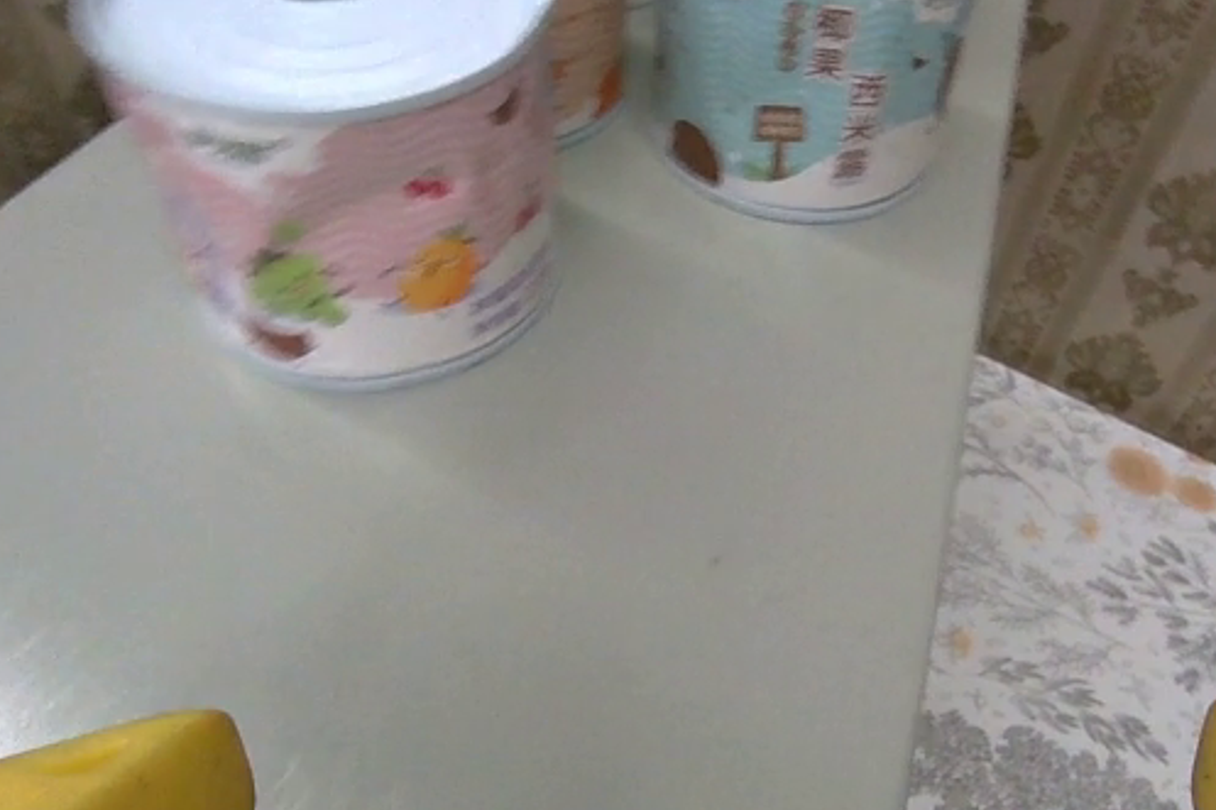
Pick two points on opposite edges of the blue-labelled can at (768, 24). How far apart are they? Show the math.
Physical size ≈ 6.7 cm
Opposite edges: (660, 23), (963, 27)
Size in pixels = √((963 - 660)² + (27 - 23)²) = 303 px
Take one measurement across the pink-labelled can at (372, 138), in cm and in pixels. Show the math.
Physical size ≈ 6.6 cm
Opposite edges: (138, 138), (551, 138)
Size in pixels = 551 - 138 = 413 px
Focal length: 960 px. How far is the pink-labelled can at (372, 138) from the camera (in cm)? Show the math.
Depth = focal length · physical size / size in pixels = 960 · 6.6 / 413 = 15.3 cm
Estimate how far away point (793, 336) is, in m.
0.203
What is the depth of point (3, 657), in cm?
13.8
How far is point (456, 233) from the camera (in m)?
0.166
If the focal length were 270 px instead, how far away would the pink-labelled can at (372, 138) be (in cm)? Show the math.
Depth = focal length · physical size / size in pixels = 270 · 6.6 / 413 = 4.3 cm
